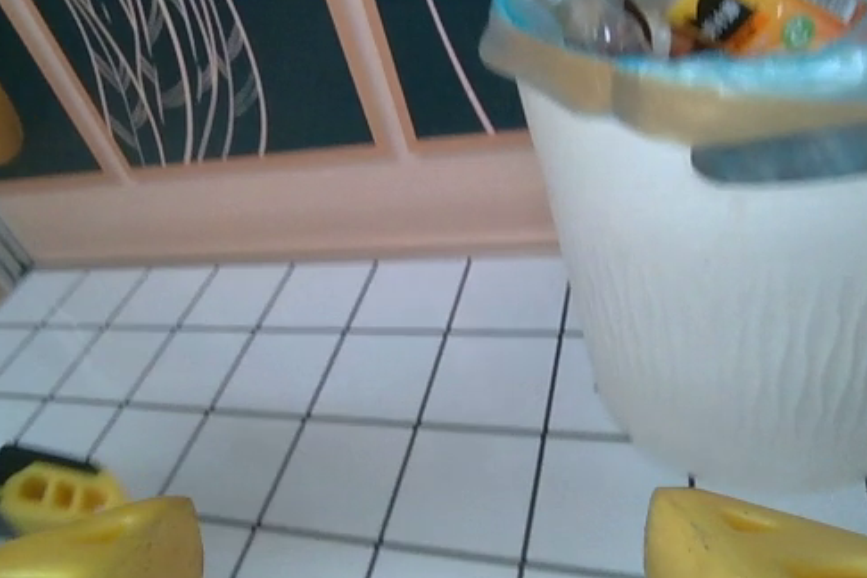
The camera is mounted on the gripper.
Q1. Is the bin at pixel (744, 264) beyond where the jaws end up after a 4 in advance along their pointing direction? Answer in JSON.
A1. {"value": true}

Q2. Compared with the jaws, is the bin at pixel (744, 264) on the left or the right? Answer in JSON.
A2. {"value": "right"}

